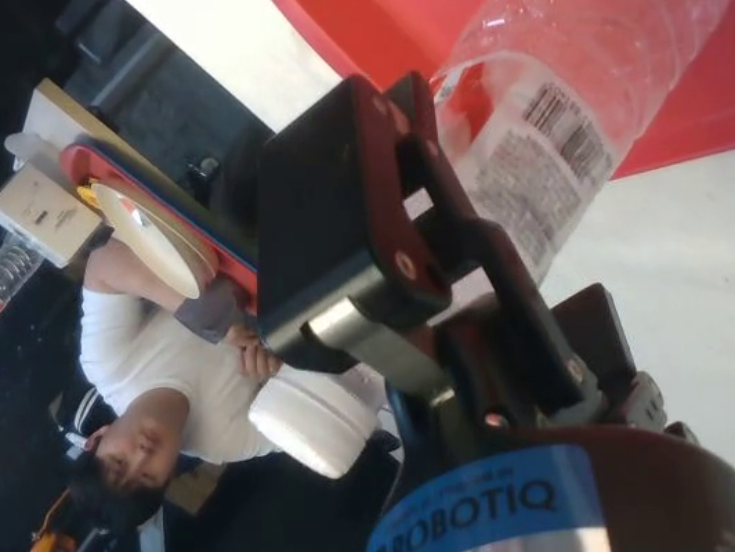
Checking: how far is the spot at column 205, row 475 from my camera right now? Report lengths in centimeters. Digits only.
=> 333.8
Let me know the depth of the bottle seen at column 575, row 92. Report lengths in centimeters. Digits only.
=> 23.3
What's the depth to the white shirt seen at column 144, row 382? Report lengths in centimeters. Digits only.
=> 185.0
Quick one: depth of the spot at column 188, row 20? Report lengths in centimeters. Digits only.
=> 59.4
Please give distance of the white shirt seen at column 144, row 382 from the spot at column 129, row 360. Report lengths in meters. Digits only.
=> 0.058
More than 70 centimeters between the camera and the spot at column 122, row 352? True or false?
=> true
